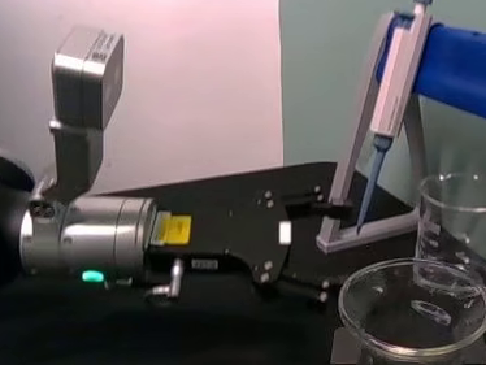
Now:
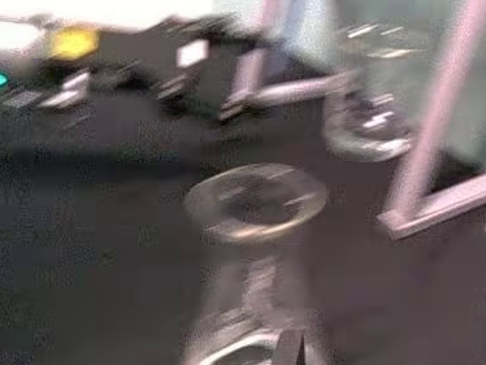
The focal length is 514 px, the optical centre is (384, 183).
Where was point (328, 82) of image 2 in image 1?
[407, 218]
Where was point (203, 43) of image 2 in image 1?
[298, 221]
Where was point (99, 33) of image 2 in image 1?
[204, 220]
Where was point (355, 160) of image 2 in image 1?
hidden
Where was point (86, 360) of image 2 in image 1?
out of view
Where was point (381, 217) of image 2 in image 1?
out of view
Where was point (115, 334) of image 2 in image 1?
out of view
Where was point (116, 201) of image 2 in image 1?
out of view
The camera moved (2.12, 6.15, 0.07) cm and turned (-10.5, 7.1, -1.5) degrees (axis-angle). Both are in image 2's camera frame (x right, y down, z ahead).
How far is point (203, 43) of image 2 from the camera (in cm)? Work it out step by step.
Match in image 1: (298, 221)
Lens distortion: small
Without the rotation = (298, 221) rotated by (10.5, -7.1, 1.5) degrees = (230, 123)
Disparity in y = 123 - 43 = 80 px
Pixels from centre = 123 - 183 = -60 px
Depth = (focal length * move down - pixels from centre * move ahead) / disparity = (514 * 6.15 - (-60) * 0.07) / 80 = (3161.1 - (-4.2)) / 80 = 3165.3 / 80 = 39.6 cm
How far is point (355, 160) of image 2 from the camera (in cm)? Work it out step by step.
Match in image 1: hidden, so can't triangulate
Depth ~ 53.1 cm
